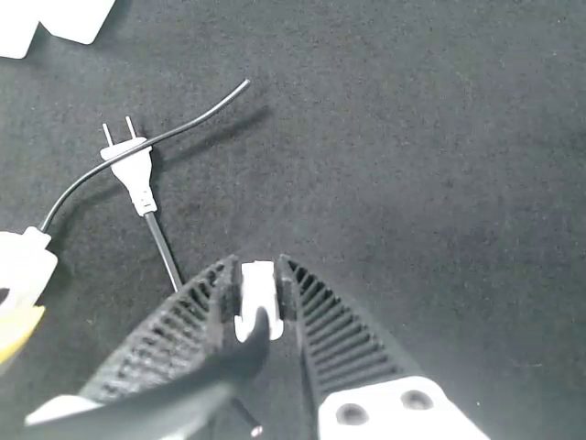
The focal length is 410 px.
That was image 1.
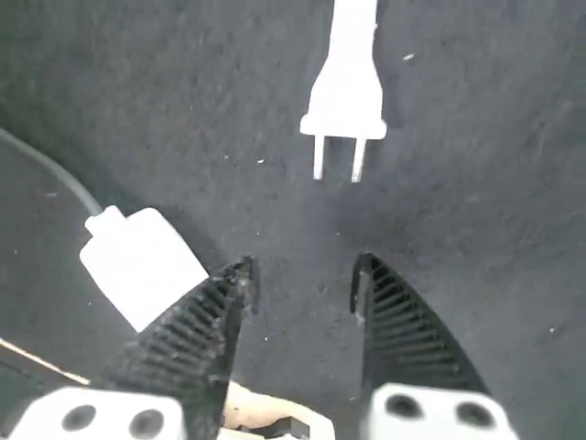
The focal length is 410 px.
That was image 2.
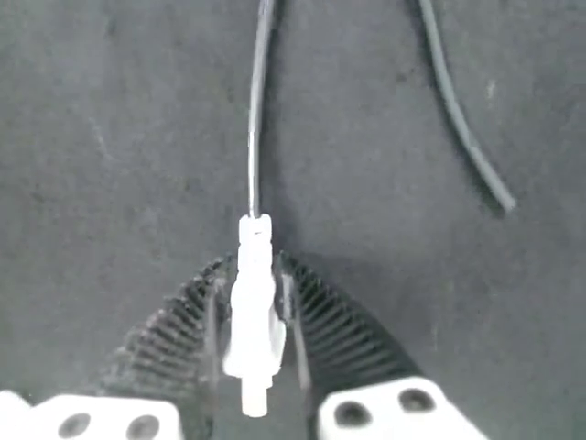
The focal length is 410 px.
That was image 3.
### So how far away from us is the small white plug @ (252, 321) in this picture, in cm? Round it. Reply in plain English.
From the lens, the small white plug @ (252, 321) is about 11 cm away.

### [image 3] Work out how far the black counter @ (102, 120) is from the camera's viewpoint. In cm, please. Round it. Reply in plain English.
Measured from the camera, the black counter @ (102, 120) is 10 cm away.

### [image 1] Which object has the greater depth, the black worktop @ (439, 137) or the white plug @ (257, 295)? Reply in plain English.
Between the white plug @ (257, 295) and the black worktop @ (439, 137), the one that lies farther from the camera is the black worktop.

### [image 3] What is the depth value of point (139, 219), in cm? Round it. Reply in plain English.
Along the camera's viewing axis, point (139, 219) is 11 cm out.

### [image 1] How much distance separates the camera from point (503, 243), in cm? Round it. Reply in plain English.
Along the camera's viewing axis, point (503, 243) is 19 cm out.

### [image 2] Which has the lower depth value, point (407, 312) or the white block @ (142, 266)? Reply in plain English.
Comparing how far point (407, 312) and the white block @ (142, 266) are from the camera, the nearer is point (407, 312).

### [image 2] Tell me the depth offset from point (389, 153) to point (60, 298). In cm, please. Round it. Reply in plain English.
The depth of point (60, 298) minus the depth of point (389, 153) comes out to 4 cm.

